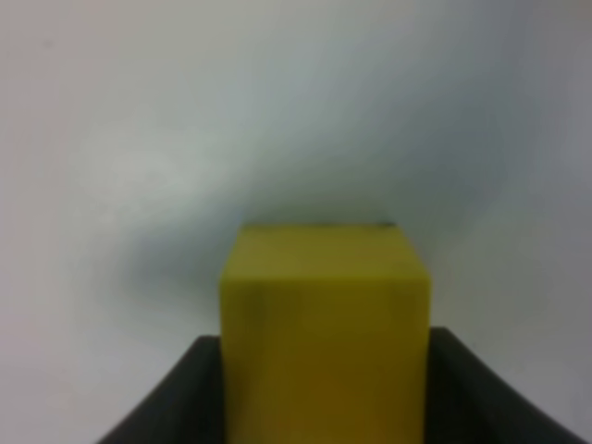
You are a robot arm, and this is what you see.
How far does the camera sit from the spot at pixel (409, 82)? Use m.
0.135 meters.
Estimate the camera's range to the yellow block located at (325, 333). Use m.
0.115 meters.
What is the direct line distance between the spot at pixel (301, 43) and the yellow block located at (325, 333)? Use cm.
6.8 centimeters.
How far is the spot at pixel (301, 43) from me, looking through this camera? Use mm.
133 millimeters.
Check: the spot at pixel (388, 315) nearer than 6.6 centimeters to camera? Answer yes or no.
No.
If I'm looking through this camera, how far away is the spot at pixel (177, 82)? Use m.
0.135 meters.
